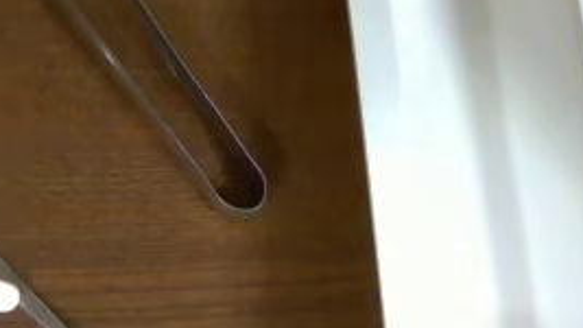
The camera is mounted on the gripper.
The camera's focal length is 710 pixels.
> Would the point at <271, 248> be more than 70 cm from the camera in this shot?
no
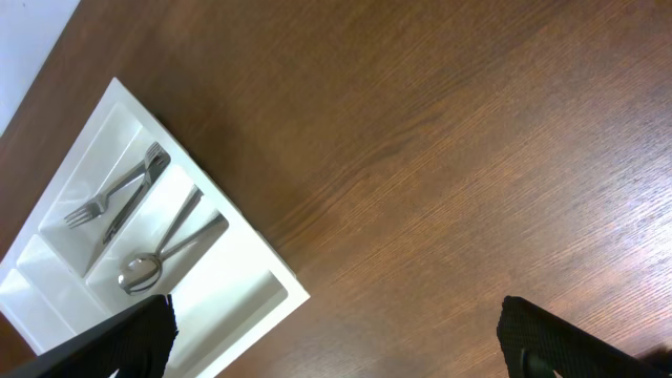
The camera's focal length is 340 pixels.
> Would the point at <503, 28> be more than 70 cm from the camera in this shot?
no
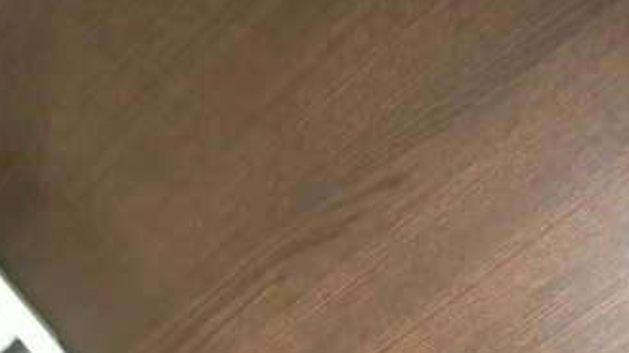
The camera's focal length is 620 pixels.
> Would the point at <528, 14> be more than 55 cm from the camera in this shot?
no
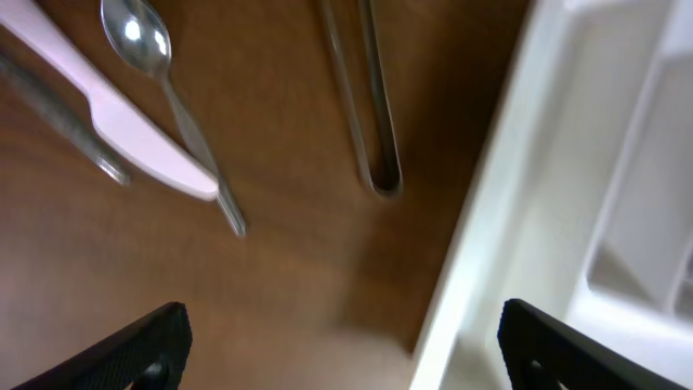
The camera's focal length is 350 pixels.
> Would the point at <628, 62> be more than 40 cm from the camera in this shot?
no
